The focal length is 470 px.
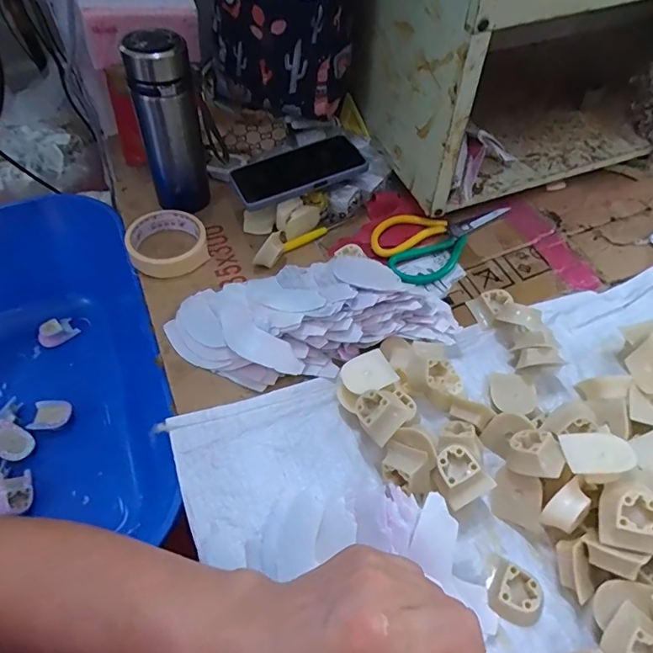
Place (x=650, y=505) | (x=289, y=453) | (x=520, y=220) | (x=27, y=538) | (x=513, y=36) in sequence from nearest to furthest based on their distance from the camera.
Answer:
(x=27, y=538), (x=650, y=505), (x=289, y=453), (x=520, y=220), (x=513, y=36)

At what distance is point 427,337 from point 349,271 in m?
0.119

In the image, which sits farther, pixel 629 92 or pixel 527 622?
pixel 629 92

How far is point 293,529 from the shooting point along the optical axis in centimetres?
40.1

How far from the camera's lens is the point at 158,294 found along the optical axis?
55.0cm

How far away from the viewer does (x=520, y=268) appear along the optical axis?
570mm

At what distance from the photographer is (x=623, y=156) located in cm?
62.7

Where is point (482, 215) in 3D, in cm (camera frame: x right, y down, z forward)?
(20.2, -14.4, 61.2)

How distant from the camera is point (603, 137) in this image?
64.0 cm

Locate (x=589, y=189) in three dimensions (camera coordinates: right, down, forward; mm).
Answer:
(362, -188, 650)

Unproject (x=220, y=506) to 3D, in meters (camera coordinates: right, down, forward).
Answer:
(-0.093, 0.157, 0.413)

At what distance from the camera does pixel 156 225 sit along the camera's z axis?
588mm

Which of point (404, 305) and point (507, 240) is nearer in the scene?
point (404, 305)

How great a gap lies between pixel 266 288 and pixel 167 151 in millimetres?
221

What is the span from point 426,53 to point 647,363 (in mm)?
371

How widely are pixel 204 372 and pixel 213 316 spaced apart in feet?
0.192

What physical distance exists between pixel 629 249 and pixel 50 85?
1308mm

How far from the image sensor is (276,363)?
47.1 cm

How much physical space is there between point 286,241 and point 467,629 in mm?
481

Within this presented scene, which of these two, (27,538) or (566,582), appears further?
(566,582)

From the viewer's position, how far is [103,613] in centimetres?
23.6

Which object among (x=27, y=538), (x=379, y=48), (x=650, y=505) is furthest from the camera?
(x=379, y=48)

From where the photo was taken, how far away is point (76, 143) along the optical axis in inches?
45.12
